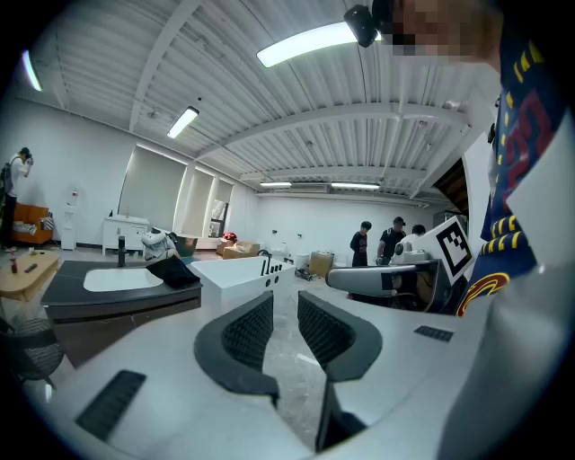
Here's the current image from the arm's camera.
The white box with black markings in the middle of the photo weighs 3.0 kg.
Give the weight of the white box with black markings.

3.0 kg

Check whether the distance from the camera to pixel (358, 212) is below 2.8 m. Yes or no?

no

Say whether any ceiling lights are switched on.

Yes, they are on.

What's the distance to the spot at (173, 273) from the camera position? A rough figure will do.

roughly 0.6 m

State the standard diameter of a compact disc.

12 centimetres

Find the distance between pixel (201, 278) and the camera. A rough figure will do.

roughly 1.3 m

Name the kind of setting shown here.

A large indoor workspace

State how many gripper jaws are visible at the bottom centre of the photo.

There are two gripper jaws.

